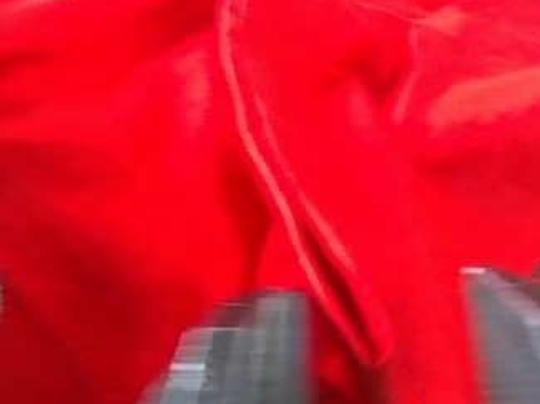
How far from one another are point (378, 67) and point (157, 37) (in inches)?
1.87

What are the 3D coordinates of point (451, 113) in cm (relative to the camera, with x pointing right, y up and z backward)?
(3.8, 1.8, -13.6)

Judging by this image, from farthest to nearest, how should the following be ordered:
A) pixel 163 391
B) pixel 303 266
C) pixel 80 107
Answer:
pixel 80 107
pixel 303 266
pixel 163 391

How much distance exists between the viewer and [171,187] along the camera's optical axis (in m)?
0.128

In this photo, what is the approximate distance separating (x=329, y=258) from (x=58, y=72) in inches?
2.85

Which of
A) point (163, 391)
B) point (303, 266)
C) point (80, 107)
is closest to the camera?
point (163, 391)

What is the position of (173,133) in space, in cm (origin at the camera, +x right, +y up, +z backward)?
(-1.9, 1.3, -13.3)

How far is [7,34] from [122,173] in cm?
3.7

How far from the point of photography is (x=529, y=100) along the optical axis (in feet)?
0.446

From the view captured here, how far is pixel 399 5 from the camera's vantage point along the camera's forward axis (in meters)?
0.166

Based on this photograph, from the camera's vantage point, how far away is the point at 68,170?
13.1 centimetres

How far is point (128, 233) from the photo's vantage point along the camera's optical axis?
12.4 centimetres

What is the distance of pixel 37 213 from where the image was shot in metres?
0.128

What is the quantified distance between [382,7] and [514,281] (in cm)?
9.4

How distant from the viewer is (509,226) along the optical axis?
0.437 feet

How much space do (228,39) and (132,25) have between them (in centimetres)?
2.7

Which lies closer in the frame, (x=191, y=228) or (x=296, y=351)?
(x=296, y=351)

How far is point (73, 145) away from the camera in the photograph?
132 millimetres

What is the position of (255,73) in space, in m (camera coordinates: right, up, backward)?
(-0.002, 0.023, -0.123)

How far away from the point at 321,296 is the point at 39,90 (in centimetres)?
7.7

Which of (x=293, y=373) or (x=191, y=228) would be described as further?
(x=191, y=228)

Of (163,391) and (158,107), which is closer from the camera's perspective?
(163,391)

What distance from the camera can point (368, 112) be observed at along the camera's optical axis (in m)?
0.132
